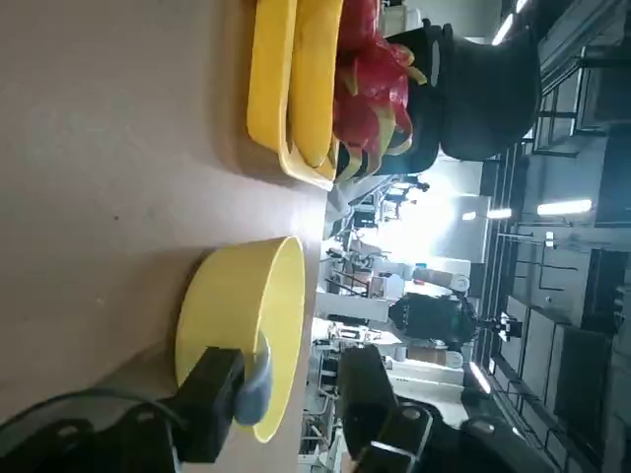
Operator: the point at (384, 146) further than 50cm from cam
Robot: No.
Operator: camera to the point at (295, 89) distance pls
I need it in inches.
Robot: 12.4in.
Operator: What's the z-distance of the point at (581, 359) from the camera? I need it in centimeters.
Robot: 477.9cm.
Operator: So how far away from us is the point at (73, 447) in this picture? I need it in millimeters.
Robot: 84mm.
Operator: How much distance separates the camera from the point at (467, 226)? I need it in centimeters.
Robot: 642.1cm.
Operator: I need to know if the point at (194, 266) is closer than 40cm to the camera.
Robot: Yes.
